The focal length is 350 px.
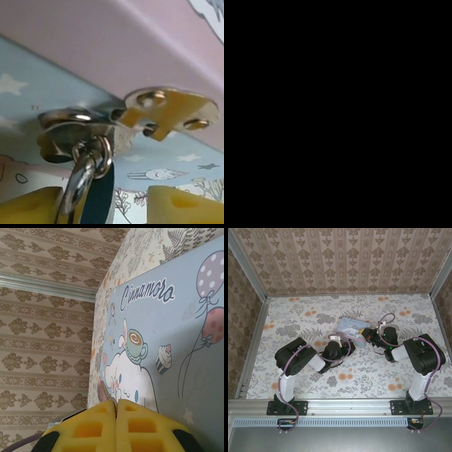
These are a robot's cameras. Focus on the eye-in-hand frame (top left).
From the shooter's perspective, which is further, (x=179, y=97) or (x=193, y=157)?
(x=193, y=157)

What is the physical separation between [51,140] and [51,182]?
1.92 inches

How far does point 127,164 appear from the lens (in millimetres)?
104

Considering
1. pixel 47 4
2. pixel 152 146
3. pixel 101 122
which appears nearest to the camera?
pixel 47 4

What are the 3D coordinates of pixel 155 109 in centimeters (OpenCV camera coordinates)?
(0.8, -0.1, 6.2)

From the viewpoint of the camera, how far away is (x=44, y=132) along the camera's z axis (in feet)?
0.230

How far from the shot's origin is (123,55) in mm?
48

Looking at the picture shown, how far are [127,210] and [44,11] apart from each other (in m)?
0.120

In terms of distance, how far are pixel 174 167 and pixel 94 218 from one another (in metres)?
0.036

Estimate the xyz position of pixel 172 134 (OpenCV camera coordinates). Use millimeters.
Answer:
(14, 5, 79)

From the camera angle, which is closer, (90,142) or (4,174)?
(90,142)

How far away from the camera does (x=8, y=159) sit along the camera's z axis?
100 mm

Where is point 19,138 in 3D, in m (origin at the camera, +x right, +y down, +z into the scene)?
(-0.022, 0.006, 0.082)

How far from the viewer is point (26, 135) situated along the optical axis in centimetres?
8.1

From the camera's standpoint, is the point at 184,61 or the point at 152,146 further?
the point at 152,146

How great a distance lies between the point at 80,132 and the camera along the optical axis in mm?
69

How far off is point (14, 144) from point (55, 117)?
25 millimetres

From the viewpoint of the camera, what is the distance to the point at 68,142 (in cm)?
7.2

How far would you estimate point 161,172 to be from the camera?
11.5cm

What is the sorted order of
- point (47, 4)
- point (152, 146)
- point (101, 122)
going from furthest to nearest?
point (152, 146), point (101, 122), point (47, 4)

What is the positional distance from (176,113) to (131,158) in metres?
0.038

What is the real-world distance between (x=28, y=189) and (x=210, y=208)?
58 millimetres

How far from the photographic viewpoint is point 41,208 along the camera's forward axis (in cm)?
7.9
